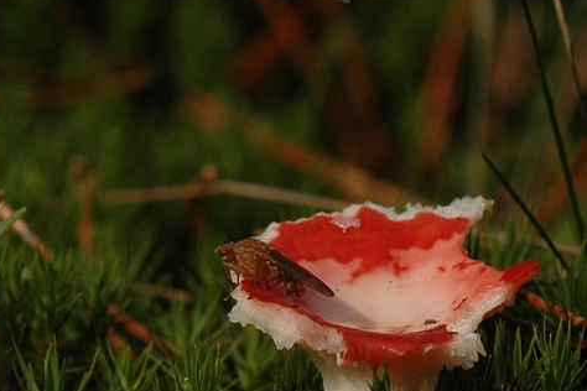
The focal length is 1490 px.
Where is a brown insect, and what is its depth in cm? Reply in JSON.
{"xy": [270, 267], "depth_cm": 12.6}
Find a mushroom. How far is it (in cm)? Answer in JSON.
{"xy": [359, 335], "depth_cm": 11.8}
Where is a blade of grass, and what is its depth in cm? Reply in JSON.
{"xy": [552, 116], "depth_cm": 13.7}
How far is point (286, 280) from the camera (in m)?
0.126
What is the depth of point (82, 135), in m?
0.218
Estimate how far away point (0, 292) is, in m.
0.148
